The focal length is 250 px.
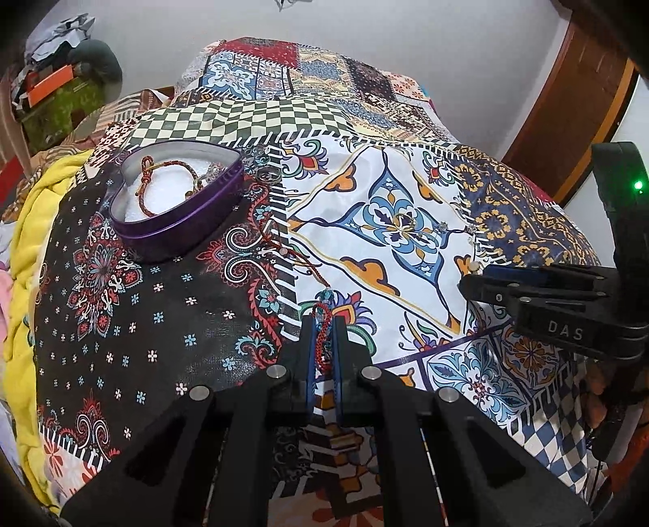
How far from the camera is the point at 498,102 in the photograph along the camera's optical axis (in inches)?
52.28

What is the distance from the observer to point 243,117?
22.7 centimetres

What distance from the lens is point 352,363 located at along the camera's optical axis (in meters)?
0.087

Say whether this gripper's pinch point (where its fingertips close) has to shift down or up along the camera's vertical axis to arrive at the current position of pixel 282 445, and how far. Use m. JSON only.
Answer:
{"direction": "down", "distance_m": 0.042}

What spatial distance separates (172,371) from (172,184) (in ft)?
0.398

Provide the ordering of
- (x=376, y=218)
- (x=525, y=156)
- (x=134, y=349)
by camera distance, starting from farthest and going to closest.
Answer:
1. (x=525, y=156)
2. (x=376, y=218)
3. (x=134, y=349)

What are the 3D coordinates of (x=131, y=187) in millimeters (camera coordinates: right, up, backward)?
(-141, 54, -135)

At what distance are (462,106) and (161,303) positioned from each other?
2061mm

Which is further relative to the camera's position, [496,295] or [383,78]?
[383,78]

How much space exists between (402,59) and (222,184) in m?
1.616

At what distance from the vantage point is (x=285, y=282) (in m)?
0.140

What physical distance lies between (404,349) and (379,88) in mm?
718

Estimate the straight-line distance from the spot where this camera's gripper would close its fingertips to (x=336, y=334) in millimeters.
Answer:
28

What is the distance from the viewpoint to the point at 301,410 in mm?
66

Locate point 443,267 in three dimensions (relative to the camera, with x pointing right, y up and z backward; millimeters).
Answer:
(90, -5, -176)

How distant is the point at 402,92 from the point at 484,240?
0.645 m

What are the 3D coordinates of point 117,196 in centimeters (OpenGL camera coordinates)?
(-13.3, 4.2, -11.4)

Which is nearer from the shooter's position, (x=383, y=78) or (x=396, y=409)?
(x=396, y=409)

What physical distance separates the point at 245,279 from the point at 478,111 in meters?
2.138

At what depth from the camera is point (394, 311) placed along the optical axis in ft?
0.467

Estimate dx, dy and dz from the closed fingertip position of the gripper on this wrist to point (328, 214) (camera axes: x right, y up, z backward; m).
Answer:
(0.002, 0.069, -0.052)

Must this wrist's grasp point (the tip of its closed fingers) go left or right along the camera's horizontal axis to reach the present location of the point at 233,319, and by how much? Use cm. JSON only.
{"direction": "left", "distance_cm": 4.6}

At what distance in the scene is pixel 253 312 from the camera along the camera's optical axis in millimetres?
122

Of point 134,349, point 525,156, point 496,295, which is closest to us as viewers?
point 134,349

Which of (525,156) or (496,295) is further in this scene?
(525,156)

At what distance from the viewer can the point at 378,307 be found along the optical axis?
142 millimetres

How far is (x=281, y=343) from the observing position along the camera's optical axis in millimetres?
114
